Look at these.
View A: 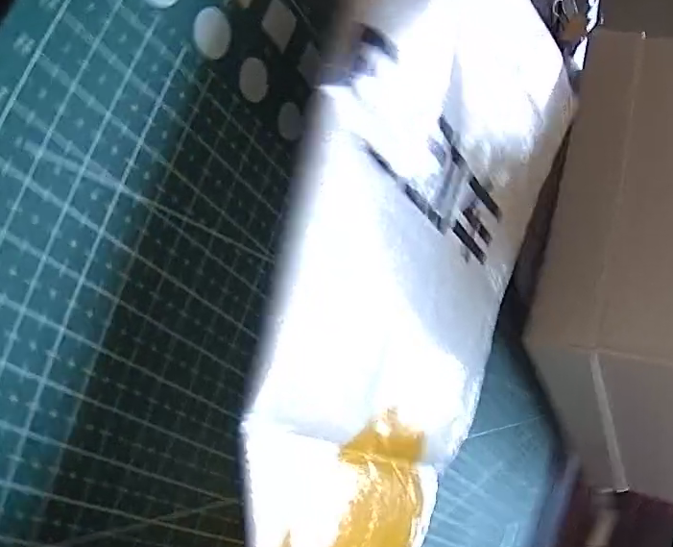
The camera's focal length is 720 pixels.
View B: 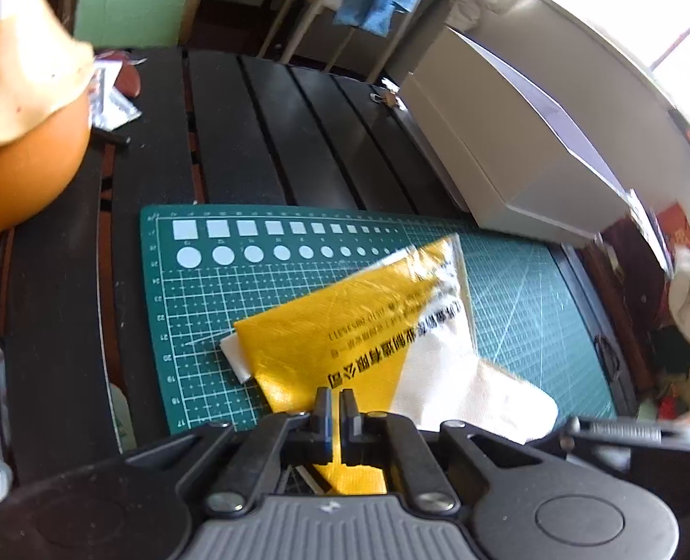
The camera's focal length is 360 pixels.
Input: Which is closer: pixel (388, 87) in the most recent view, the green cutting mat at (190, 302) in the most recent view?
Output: the green cutting mat at (190, 302) in the most recent view
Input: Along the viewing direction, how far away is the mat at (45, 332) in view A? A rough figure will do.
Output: 13 cm
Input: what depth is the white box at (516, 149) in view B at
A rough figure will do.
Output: 26 cm
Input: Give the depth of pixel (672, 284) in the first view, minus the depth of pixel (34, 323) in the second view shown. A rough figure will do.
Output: 19 cm
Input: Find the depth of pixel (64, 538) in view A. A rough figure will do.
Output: 13 cm
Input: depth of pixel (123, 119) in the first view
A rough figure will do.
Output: 14 cm
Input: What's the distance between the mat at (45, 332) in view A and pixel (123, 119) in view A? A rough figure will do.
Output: 5 cm
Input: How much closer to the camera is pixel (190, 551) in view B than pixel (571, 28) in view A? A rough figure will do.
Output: 36 cm
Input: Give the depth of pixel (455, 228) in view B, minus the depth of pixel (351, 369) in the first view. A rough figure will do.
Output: 13 cm
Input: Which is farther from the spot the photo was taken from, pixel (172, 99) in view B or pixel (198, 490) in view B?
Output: pixel (172, 99) in view B
